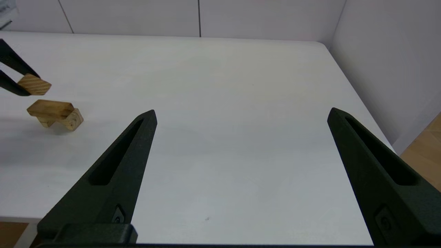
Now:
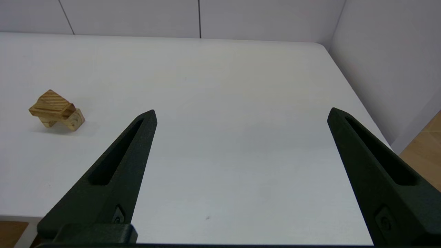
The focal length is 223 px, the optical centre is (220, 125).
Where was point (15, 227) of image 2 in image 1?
[14, 228]
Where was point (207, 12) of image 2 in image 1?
[206, 11]
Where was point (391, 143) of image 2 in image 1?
[392, 143]
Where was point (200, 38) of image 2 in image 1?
[199, 36]
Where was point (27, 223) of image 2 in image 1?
[26, 224]
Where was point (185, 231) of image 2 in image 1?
[184, 232]
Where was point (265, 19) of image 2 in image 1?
[265, 18]
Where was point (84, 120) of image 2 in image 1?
[82, 120]
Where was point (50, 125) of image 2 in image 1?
[48, 125]
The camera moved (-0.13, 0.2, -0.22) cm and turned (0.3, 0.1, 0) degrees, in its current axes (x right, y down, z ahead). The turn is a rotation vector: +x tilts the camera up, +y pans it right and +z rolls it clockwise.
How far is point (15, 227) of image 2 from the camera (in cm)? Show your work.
Match in image 1: (14, 228)
Lens distortion: small
With the camera's turn undone = (14, 228) rotated by (-0.3, -0.1, 0) degrees = (13, 230)
Shift in y = 230 - 227 = 3 px, too small to triangulate
Depth by eye ~ 26.1 cm
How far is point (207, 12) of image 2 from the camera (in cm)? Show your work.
Match in image 1: (206, 11)
Lens distortion: small
With the camera's turn undone = (206, 11) rotated by (-0.3, -0.1, 0) degrees = (206, 12)
Shift in x = 206 - 207 = -1 px, too small to triangulate
Depth by eye ~ 62.5 cm
